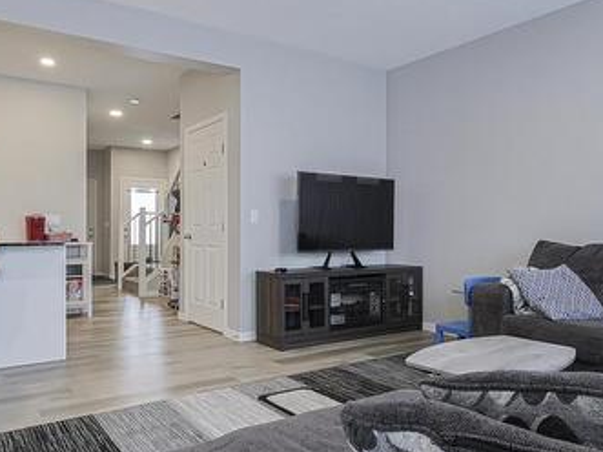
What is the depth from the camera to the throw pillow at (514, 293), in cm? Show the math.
Opposite edges: (502, 276), (525, 313)
True size parallel to the image plane ≈ 30.0 cm
Size in the image = √((525 − 502)² + (313 − 276)²) = 44 px
Focal length ≈ 480 px
Depth = focal length × true size / size in the image = 480 × 30.0 / 44 = 327.3 cm
